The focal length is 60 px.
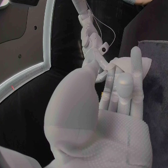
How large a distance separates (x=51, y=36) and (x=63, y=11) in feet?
1.663

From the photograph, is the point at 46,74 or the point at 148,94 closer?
the point at 148,94

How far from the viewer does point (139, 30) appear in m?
0.181

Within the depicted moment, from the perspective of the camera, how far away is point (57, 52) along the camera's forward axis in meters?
1.299

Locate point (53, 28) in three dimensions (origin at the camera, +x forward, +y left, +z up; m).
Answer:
(1.160, 0.715, 0.963)

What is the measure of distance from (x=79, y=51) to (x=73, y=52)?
0.393 ft

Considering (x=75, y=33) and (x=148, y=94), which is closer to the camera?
(x=148, y=94)

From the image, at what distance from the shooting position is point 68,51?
122.8 centimetres

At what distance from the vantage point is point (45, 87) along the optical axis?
3.564ft

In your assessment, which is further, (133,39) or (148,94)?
(133,39)

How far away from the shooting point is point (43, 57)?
48.91 inches

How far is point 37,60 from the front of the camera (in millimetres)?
1174

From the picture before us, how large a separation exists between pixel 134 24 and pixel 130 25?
71 mm

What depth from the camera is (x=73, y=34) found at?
1.093 meters

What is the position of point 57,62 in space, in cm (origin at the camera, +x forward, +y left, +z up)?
(138.0, 62.1, 37.6)

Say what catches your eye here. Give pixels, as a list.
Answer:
- mask (121, 64)

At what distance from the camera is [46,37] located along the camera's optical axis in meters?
1.149

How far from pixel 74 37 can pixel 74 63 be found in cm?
41.5
